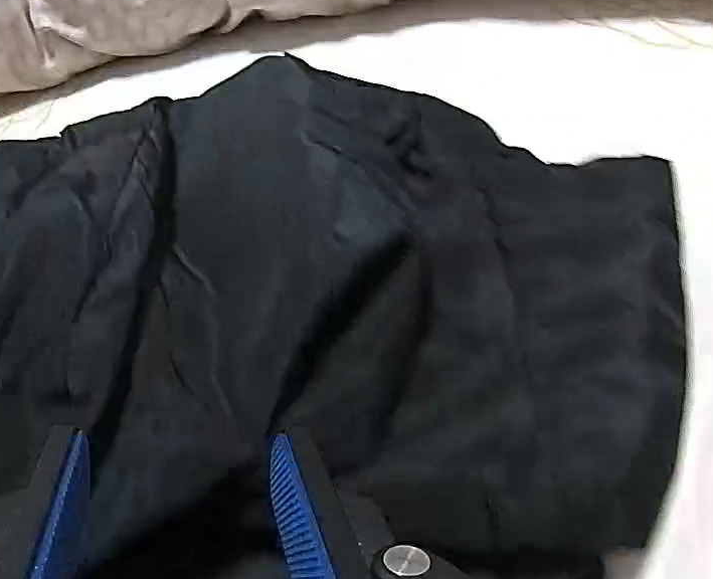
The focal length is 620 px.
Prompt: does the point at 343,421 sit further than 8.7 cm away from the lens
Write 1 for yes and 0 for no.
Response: 1

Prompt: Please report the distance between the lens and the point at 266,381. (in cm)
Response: approx. 20.2 cm

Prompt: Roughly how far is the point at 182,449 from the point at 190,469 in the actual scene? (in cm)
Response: approx. 0.8 cm

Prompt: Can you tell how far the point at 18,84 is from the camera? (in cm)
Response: approx. 48.1 cm

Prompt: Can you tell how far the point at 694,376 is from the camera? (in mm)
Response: approx. 257 mm

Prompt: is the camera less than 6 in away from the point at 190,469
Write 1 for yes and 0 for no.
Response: 0

